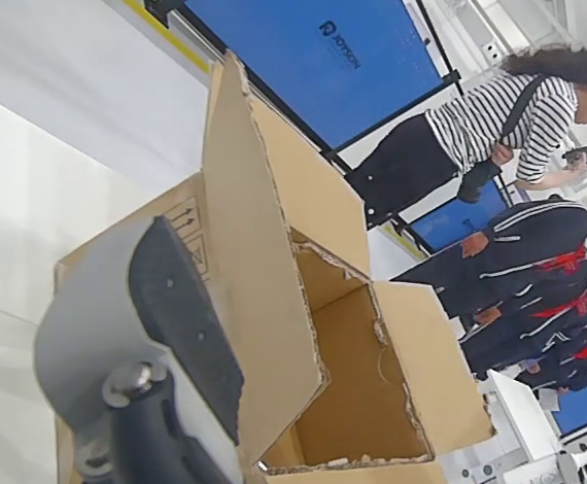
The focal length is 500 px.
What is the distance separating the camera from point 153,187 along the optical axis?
1.899 meters

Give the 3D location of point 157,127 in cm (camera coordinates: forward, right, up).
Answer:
(211.8, -53.2, 45.8)

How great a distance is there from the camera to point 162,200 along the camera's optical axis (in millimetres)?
467

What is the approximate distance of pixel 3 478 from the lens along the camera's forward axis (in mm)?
359

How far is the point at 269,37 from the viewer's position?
2.850m

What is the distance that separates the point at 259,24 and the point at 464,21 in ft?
13.399

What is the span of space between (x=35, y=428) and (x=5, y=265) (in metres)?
0.132

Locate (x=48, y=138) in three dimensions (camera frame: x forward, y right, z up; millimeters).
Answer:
(552, -240, 104)

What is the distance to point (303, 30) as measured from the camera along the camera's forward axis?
2.843 m

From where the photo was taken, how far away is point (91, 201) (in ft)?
1.836

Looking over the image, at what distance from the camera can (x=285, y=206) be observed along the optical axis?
506mm

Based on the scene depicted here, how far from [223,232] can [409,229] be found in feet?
14.825

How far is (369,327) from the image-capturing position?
59.0cm

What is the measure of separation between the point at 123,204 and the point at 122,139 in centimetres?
137.7

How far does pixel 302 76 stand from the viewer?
313.5 cm

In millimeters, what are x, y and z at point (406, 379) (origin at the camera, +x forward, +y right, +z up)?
(546, 125, -156)
